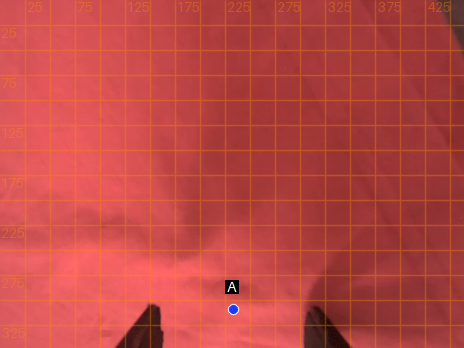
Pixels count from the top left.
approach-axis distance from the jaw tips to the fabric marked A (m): 0.013
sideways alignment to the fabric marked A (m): 0.001 right
